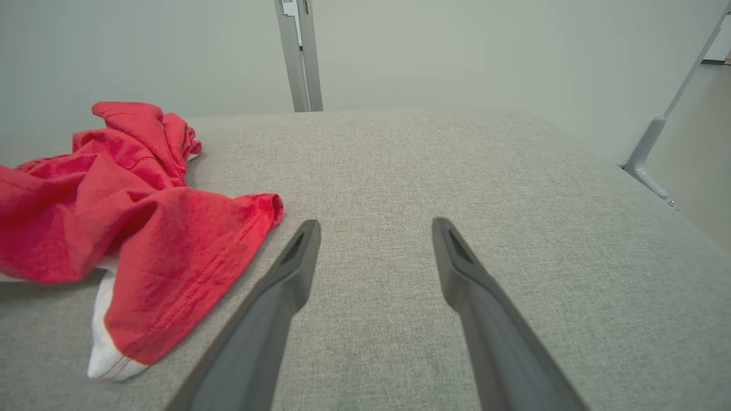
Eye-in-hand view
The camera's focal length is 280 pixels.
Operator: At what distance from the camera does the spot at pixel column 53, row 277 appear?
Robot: 17 centimeters
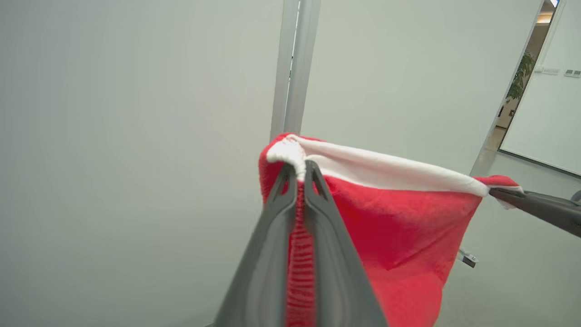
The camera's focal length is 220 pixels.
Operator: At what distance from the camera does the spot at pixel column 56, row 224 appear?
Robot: 34 centimeters
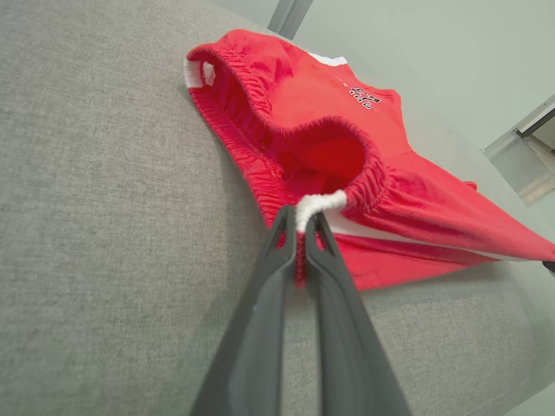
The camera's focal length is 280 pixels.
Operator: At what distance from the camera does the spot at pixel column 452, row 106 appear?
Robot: 94 centimeters
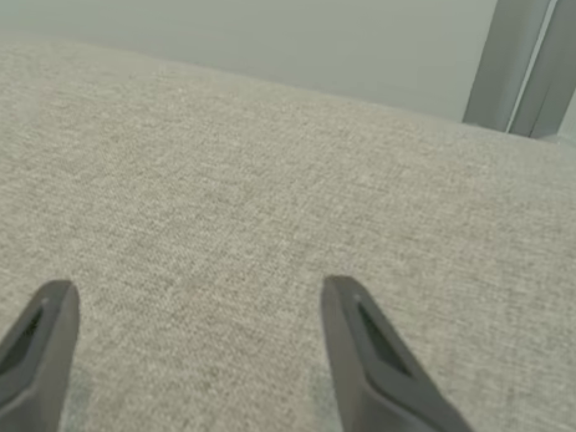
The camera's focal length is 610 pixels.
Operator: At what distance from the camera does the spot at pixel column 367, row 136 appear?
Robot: 22 centimeters
